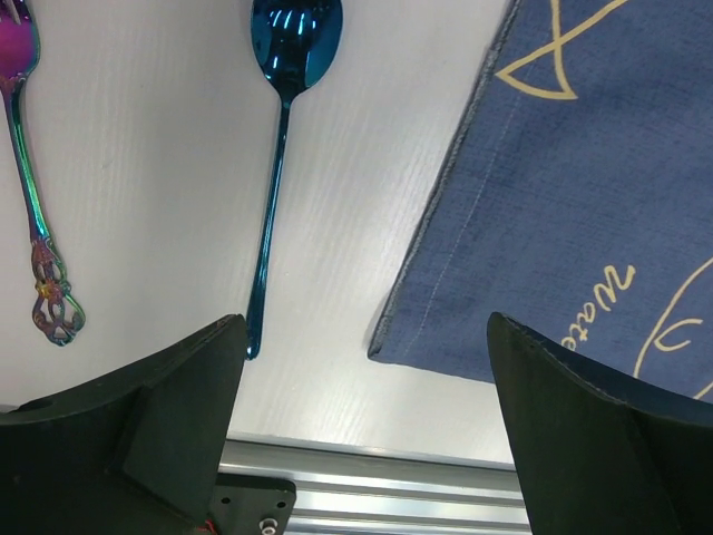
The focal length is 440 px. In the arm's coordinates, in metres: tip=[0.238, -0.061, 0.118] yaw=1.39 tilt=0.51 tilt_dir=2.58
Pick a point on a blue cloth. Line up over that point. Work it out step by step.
Blue cloth: at (568, 222)
Spot straight below the gripper: (328, 231)
Error right in the picture: about 0.148 m
Error up in the picture: about -0.003 m
Picture right, in the arm's axes = (cos(yaw), sin(yaw)) = (cos(1.39), sin(1.39)) = (0.180, 0.984)
Picture up, in the arm's axes = (-sin(yaw), cos(yaw)) = (-0.984, 0.180)
Move = error right * picture right + error up * picture up = 0.148 * (0.180, 0.984) + (-0.003) * (-0.984, 0.180) = (0.030, 0.145) m
New position = tip + move = (0.238, -0.061) + (0.030, 0.145) = (0.268, 0.084) m
Length of the move = sqrt(0.030^2 + 0.145^2) = 0.148 m
Lined up to begin with (within 0.02 m)? 0.148 >= 0.02, so no
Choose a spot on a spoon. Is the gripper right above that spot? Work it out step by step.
Spoon: at (295, 32)
Spot straight below the gripper: (328, 231)
Error right in the picture: about -0.012 m
Error up in the picture: about 0.097 m
Picture right, in the arm's axes = (cos(yaw), sin(yaw)) = (cos(1.39), sin(1.39)) = (0.180, 0.984)
Picture up, in the arm's axes = (-sin(yaw), cos(yaw)) = (-0.984, 0.180)
Move = error right * picture right + error up * picture up = -0.012 * (0.180, 0.984) + 0.097 * (-0.984, 0.180) = (-0.098, 0.006) m
New position = tip + move = (0.238, -0.061) + (-0.098, 0.006) = (0.140, -0.055) m
Length of the move = sqrt((-0.098)^2 + 0.006^2) = 0.098 m
Lined up (within 0.02 m)? 0.098 >= 0.02, so no
